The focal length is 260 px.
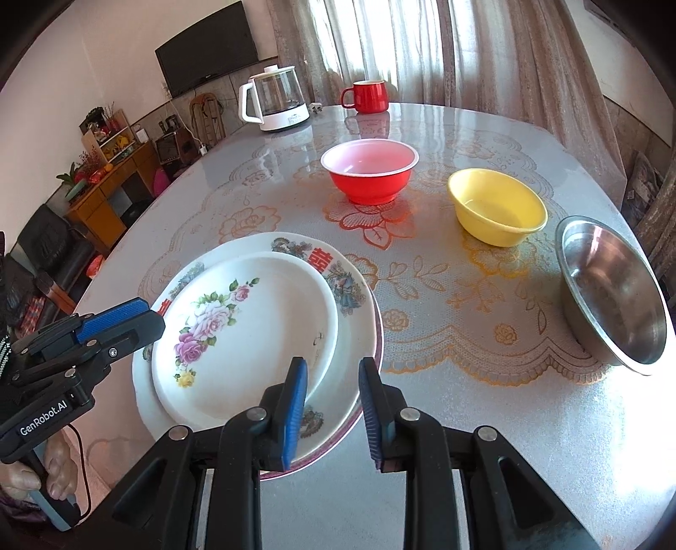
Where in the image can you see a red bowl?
[370, 171]

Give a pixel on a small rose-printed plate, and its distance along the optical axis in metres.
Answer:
(254,322), 0.203 metres

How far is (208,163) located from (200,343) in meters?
0.518

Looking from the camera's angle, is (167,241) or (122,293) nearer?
(122,293)

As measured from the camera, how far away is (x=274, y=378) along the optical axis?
0.174m

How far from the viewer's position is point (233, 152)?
52.3 cm

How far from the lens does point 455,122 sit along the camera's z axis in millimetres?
464

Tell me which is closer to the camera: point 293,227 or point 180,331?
point 180,331

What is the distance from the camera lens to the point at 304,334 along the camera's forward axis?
0.185 meters

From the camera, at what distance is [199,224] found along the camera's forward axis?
0.345 m

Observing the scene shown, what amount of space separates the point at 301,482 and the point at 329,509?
27mm

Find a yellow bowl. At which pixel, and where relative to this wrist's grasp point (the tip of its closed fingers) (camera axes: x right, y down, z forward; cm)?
(499,207), offset (19.9, -14.2, 12.3)

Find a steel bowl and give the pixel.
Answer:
[613, 292]

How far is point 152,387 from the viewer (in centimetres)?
15.5

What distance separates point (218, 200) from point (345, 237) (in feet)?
0.817

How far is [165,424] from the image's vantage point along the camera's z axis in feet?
0.447

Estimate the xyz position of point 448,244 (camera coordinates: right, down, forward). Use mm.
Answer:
(117, -51, 241)

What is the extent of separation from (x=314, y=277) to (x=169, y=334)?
13.4 centimetres

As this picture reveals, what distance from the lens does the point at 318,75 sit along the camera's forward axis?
1.310m

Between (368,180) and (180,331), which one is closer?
(180,331)

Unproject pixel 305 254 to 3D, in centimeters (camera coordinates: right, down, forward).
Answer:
(-2.2, -3.4, 21.1)
